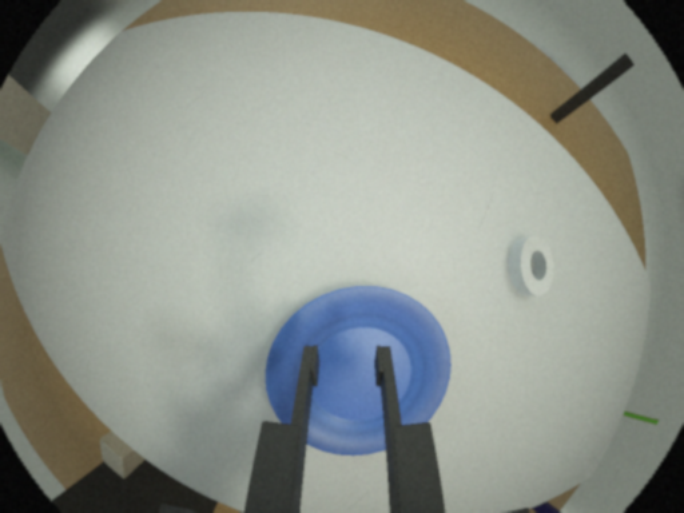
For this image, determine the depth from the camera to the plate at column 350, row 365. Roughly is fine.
17 centimeters.
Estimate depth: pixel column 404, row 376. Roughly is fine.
Roughly 18 centimeters.
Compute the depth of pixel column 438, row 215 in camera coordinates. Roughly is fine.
Somewhere near 20 centimeters.
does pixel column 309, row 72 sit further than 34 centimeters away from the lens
no
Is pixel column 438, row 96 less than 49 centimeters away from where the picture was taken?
yes
